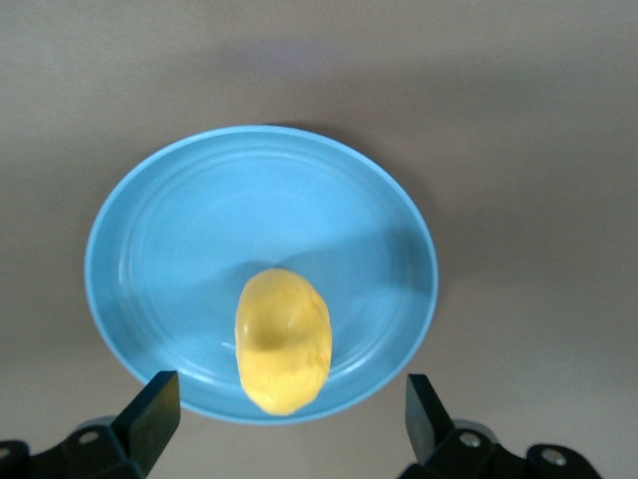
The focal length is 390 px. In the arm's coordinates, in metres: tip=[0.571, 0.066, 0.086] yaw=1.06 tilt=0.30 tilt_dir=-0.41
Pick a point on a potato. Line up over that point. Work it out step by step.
Potato: pixel (284, 339)
Spot straight below the gripper: (297, 328)
Offset right in the picture ≈ -0.006 m
Offset up in the picture ≈ -0.004 m
Picture right, in the arm's axes = (cos(yaw), sin(yaw)) = (cos(1.06), sin(1.06)) = (0.489, 0.872)
Picture up, in the arm's axes = (-sin(yaw), cos(yaw)) = (-0.872, 0.489)
Move = offset right · picture right + offset up · picture up = -0.006 · (0.489, 0.872) + (-0.004) · (-0.872, 0.489) = (0.001, -0.007) m
New position = tip + move = (0.571, 0.066) + (0.001, -0.007) = (0.572, 0.059) m
Distance to move = √(0.001² + (-0.007)²) = 0.007 m
Lined up before the move (within 0.02 m)? 0.007 < 0.02, so yes
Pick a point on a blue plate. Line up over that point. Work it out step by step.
Blue plate: pixel (199, 239)
Spot straight below the gripper: (297, 328)
Offset right in the picture ≈ -0.056 m
Offset up in the picture ≈ 0.032 m
Picture right, in the arm's axes = (cos(yaw), sin(yaw)) = (cos(1.06), sin(1.06)) = (0.489, 0.872)
Picture up, in the arm's axes = (-sin(yaw), cos(yaw)) = (-0.872, 0.489)
Move = offset right · picture right + offset up · picture up = -0.056 · (0.489, 0.872) + 0.032 · (-0.872, 0.489) = (-0.055, -0.033) m
New position = tip + move = (0.571, 0.066) + (-0.055, -0.033) = (0.516, 0.033) m
Distance to move = √((-0.055)² + (-0.033)²) = 0.064 m
Lined up before the move (within 0.02 m)? 0.064 ≥ 0.02, so no
